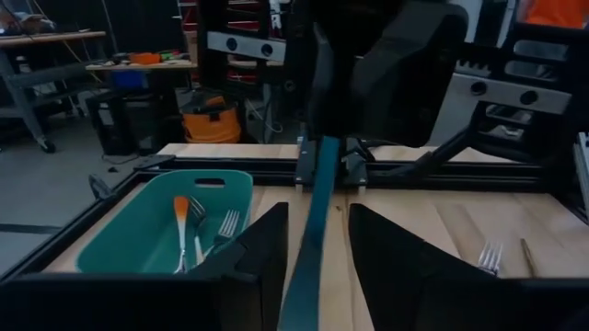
1. So how far away from us is point <467, 72> in this picture?
Estimated at 5.4 inches.
2. I want to know how far point <83, 47> is from the camera.
Looks like 137.6 inches.
3. What is the Euclidean distance between point <471, 128> and point <83, 47>?
It's about 176.2 inches.
4. Point <189, 158> and point <236, 80>: which of them is farther from the lens?
Point <189, 158> is further away.
5. So how far away from us is point <452, 49> in this picture?
I'd estimate 4.7 inches.
